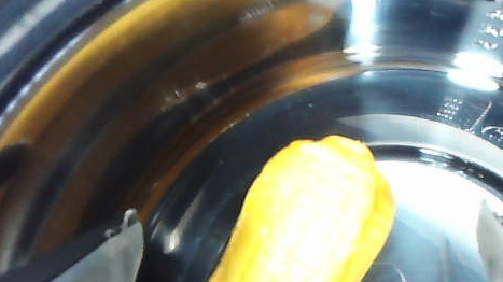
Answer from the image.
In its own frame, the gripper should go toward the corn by 0.2 in to the left and 0.3 in down.
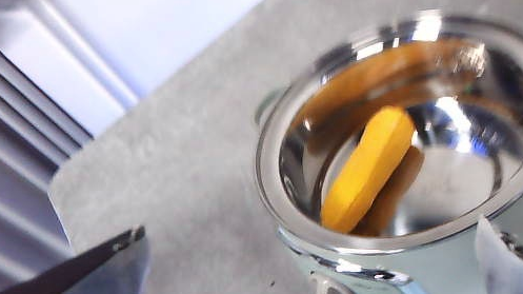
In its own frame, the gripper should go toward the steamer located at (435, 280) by 3.0 in to the right and 4.6 in down.
